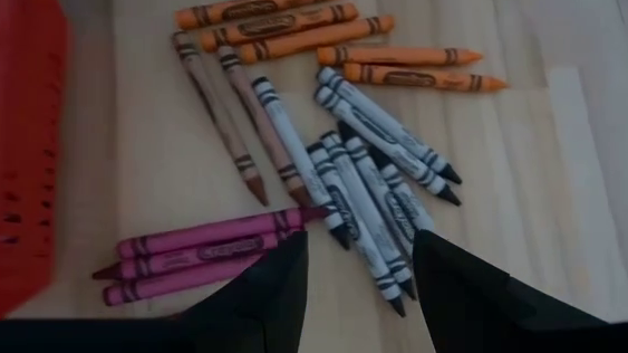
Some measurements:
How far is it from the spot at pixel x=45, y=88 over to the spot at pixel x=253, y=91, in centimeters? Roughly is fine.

approx 8 centimetres

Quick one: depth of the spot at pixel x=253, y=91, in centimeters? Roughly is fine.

Approximately 18 centimetres.

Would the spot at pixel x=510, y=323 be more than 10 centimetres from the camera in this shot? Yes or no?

No

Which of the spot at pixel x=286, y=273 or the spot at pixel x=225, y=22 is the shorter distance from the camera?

The spot at pixel x=286, y=273 is closer.

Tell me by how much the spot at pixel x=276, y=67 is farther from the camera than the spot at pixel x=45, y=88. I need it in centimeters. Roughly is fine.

4 centimetres more distance.

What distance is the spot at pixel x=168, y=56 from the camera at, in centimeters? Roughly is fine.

Maybe 18 centimetres.

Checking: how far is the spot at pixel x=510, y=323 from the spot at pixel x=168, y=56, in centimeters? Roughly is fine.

Roughly 18 centimetres.

